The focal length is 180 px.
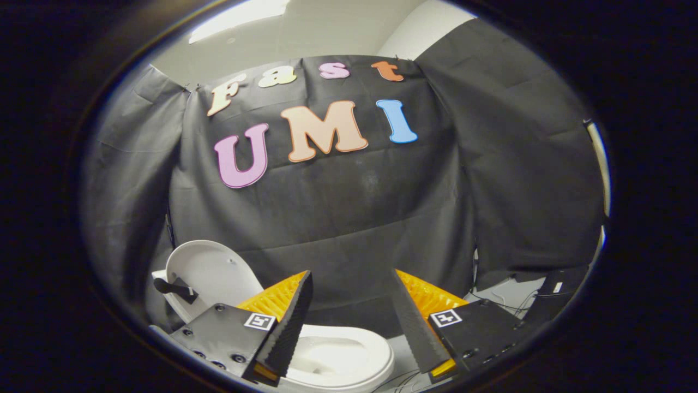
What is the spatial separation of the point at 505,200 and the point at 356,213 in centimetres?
70.9

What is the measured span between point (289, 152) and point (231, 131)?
35.8 cm

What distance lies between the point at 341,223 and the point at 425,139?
0.589m

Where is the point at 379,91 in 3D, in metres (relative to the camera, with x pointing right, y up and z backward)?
(0.134, 0.660, -0.745)

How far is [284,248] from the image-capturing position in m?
0.634

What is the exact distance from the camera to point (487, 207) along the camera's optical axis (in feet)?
2.281

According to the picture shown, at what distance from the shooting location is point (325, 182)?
67.8cm

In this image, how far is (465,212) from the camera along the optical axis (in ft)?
2.427

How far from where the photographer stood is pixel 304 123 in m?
0.672

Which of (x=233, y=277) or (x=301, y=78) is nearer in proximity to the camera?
(x=233, y=277)

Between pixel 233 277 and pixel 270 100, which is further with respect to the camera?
pixel 270 100

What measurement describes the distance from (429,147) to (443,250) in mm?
544

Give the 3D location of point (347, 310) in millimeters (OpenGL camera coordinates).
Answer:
(-28, -517, -625)

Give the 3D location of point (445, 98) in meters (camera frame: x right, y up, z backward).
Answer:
(0.543, 0.712, -0.773)

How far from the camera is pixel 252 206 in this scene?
64.0 cm

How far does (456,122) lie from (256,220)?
112.6cm

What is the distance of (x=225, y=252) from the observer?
41.7 cm

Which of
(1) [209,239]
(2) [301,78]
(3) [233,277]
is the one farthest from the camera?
(2) [301,78]

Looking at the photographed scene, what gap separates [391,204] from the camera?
0.707 meters

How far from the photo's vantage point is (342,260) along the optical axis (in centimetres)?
65.6

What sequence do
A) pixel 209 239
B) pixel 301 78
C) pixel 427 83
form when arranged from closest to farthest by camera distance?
pixel 209 239 < pixel 301 78 < pixel 427 83

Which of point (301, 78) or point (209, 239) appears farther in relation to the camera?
point (301, 78)

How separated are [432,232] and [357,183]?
40.3 centimetres
